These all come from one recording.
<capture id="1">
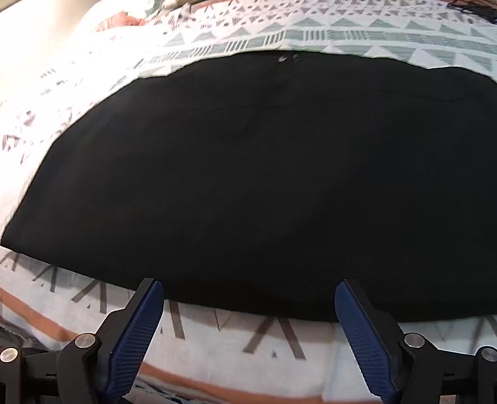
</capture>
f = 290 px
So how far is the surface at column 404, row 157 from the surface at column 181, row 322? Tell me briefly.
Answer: They're about 171 millimetres apart.
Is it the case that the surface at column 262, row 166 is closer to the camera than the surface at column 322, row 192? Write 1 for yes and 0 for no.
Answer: 0
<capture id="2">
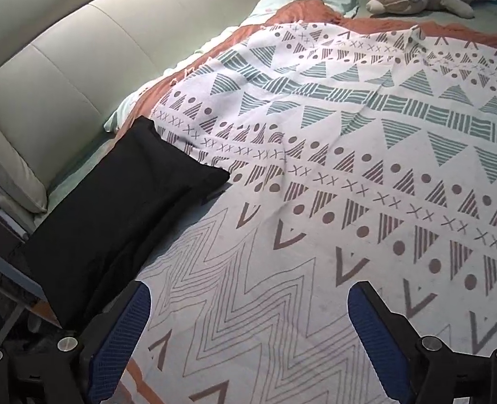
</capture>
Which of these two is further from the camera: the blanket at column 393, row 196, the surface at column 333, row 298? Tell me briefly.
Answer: The blanket at column 393, row 196 lies farther out.
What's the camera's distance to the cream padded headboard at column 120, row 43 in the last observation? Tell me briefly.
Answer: Somewhere near 835 millimetres.
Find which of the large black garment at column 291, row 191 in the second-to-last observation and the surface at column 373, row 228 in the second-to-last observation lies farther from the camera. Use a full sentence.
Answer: It would be the large black garment at column 291, row 191 in the second-to-last observation.
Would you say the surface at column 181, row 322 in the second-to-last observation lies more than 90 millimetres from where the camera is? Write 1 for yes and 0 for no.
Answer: 1
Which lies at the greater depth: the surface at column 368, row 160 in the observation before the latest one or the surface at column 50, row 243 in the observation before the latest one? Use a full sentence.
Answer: The surface at column 50, row 243 in the observation before the latest one is more distant.
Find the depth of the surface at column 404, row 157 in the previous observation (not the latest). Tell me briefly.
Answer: 173 millimetres.
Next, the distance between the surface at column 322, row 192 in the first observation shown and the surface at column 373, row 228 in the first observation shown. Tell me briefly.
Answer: About 37 millimetres, straight-line.
